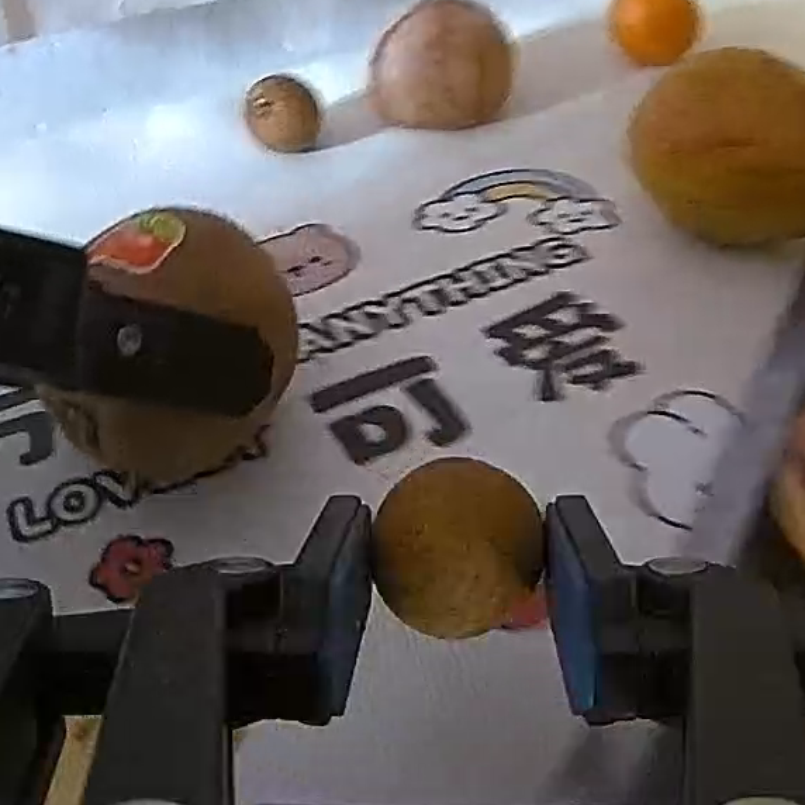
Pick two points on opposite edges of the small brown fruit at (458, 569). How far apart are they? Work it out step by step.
Physical span ≈ 2.4 cm
Edge pixels: (458, 458), (458, 639)
Span in pixels = 639 - 458 = 181 px
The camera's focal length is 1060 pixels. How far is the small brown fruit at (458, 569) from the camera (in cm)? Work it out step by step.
Distance from the camera = focal length × physical span / span in pixels = 1060 × 2.4 / 181 = 14.1 cm
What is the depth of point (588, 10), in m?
0.430
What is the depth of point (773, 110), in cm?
25.6
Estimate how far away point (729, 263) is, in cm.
28.1
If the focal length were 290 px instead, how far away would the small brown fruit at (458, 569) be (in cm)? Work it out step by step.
Distance from the camera = focal length × physical span / span in pixels = 290 × 2.4 / 181 = 3.8 cm
